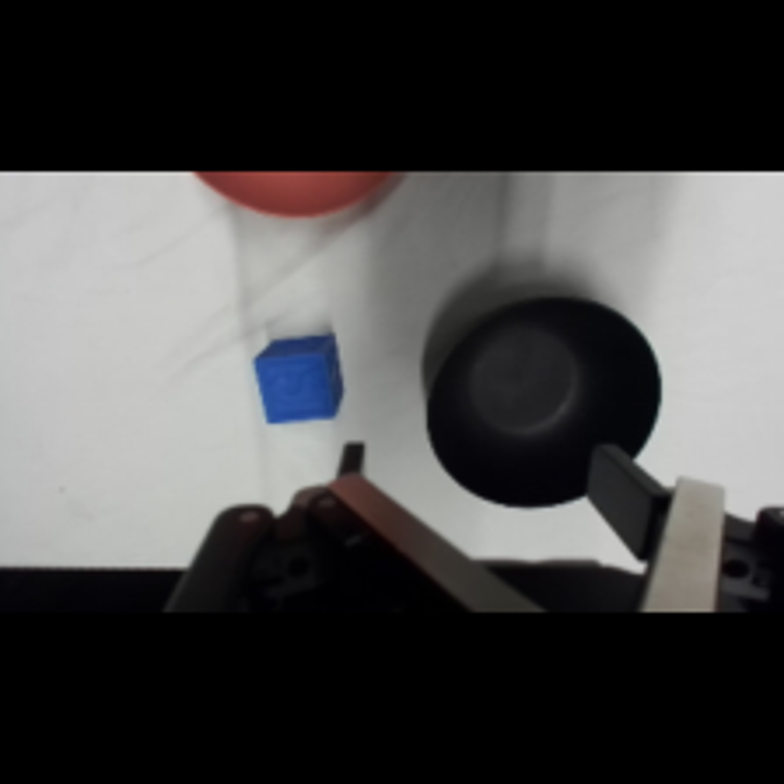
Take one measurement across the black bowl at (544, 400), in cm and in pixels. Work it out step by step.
True size ≈ 17.6 cm
Edge pixels: (428, 402), (659, 402)
Size in the image = 659 - 428 = 231 px
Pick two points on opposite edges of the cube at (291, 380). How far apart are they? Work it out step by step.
True size ≈ 6.0 cm
Edge pixels: (261, 384), (337, 374)
Size in the image = sqrt((337 - 261)^2 + (384 - 374)^2) = 77 px
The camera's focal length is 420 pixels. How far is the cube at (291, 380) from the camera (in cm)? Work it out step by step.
Depth = focal length * true size / size in the image = 420 * 6.0 / 77 = 32.7 cm
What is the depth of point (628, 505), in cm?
12.4
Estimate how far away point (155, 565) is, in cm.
46.3
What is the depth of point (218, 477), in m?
0.42
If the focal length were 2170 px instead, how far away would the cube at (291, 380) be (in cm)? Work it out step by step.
Depth = focal length * true size / size in the image = 2170 * 6.0 / 77 = 169.1 cm
